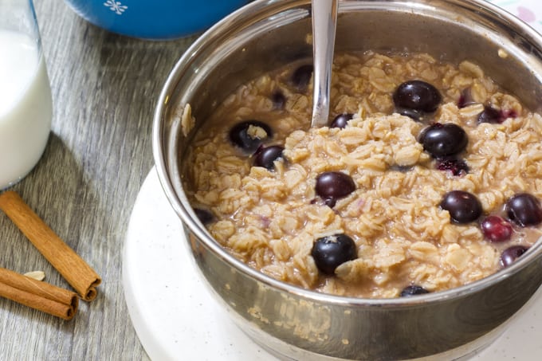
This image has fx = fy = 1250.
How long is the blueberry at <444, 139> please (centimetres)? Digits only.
1.6

